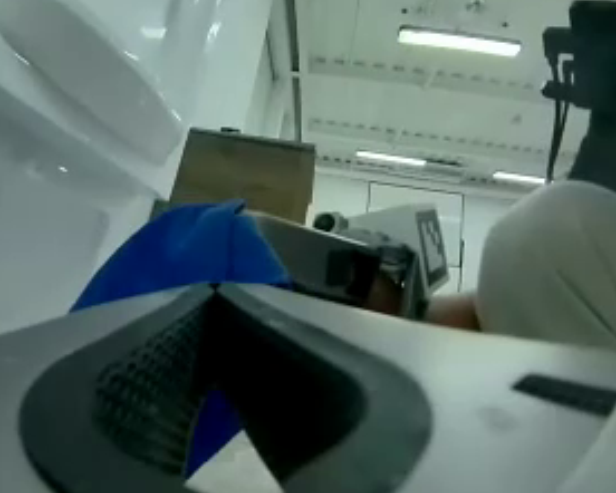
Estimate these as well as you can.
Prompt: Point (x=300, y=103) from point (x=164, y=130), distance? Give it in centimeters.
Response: 457.5cm

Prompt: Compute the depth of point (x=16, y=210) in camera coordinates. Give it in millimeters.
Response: 186mm

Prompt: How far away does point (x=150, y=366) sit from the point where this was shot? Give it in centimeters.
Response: 8.1cm

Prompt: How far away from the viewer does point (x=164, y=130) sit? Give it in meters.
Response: 0.221m

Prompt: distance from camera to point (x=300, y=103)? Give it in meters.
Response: 4.409m

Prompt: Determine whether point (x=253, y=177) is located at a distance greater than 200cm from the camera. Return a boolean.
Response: false

